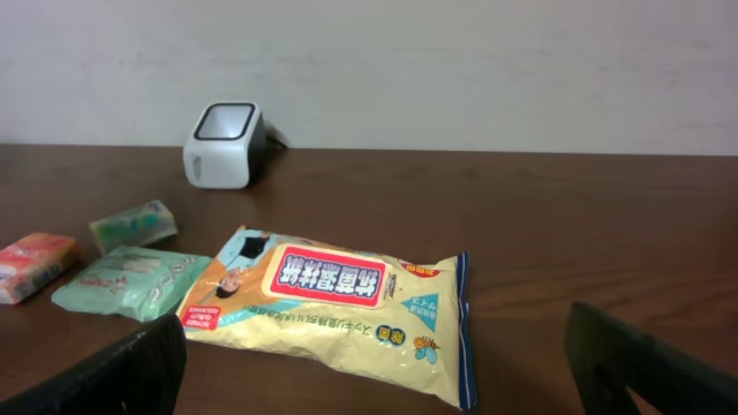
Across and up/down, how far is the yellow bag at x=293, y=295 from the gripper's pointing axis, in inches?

left 2.1 in / down 4.0 in

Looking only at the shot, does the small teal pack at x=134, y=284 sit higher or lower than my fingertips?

higher

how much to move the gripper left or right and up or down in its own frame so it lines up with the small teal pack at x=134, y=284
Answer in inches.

left 7.5 in / down 4.5 in

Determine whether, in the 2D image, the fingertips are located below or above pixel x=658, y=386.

above

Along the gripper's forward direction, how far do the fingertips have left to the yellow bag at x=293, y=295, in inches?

5.9 in

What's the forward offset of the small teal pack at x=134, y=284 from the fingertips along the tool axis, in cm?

17.8 cm

